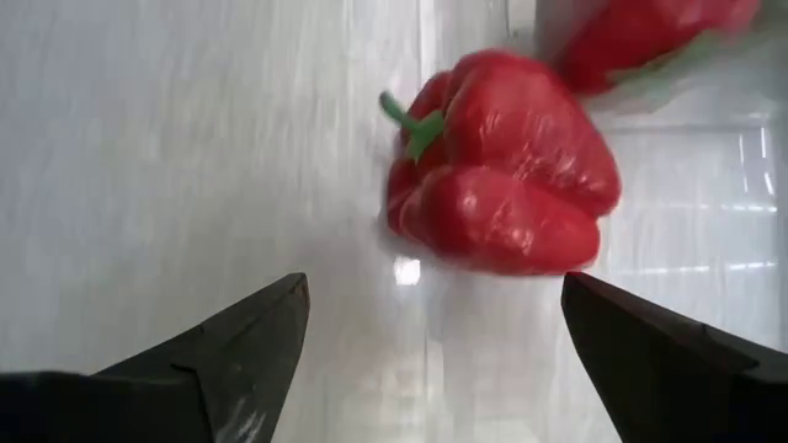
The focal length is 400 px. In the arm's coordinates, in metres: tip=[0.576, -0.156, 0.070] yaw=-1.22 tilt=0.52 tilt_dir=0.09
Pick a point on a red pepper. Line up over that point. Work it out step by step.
Red pepper: pixel (638, 30)
Where the gripper would land: (405, 288)
Error right in the image ≈ 0.062 m
Error up in the image ≈ 0.080 m
Image right, in the arm's axes = (cos(yaw), sin(yaw)) = (cos(-1.22), sin(-1.22)) = (0.344, -0.939)
Image up, in the arm's axes = (-sin(yaw), cos(yaw)) = (0.939, 0.344)
Move = error right × image right + error up × image up = 0.062 × (0.344, -0.939) + 0.080 × (0.939, 0.344) = (0.096, -0.031) m
New position = tip + move = (0.576, -0.156) + (0.096, -0.031) = (0.672, -0.187) m
Length of the move = √(0.096² + (-0.031)²) = 0.101 m
Lined up already (within 0.02 m)? 0.101 ≥ 0.02, so no
